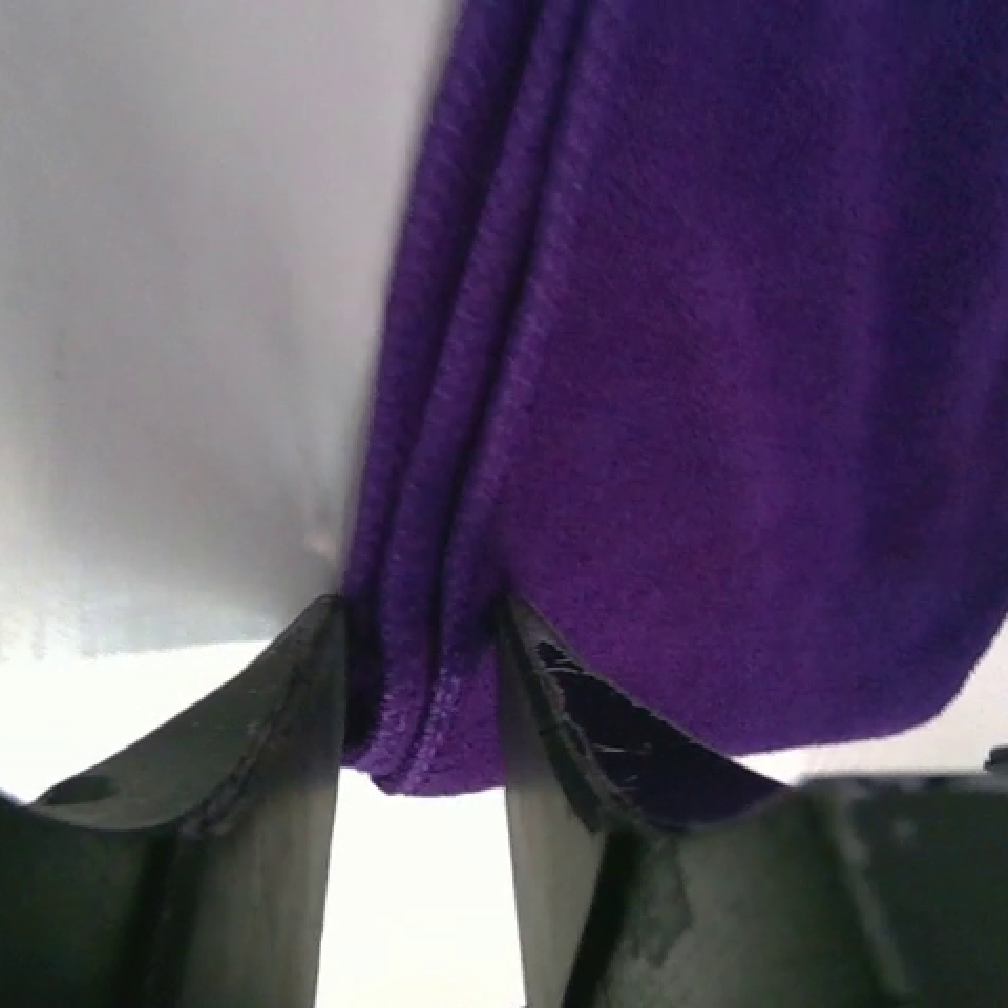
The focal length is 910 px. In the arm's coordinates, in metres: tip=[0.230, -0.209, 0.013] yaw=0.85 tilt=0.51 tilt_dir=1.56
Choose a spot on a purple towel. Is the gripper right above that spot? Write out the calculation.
Purple towel: at (820, 240)
Going straight down, the gripper lands at: (417, 616)
Gap right in the image ≈ 0.071 m
Gap up in the image ≈ 0.054 m
Image right, in the arm's axes = (cos(yaw), sin(yaw)) = (cos(0.85), sin(0.85)) = (0.660, 0.751)
Image up, in the arm's axes = (-sin(yaw), cos(yaw)) = (-0.751, 0.660)
Move = gap right × image right + gap up × image up = 0.071 × (0.660, 0.751) + 0.054 × (-0.751, 0.660) = (0.006, 0.089) m
Target = tip + move = (0.230, -0.209) + (0.006, 0.089) = (0.236, -0.120) m
Length of the move = √(0.006² + 0.089²) = 0.089 m
Lined up (within 0.02 m)? 0.089 ≥ 0.02, so no
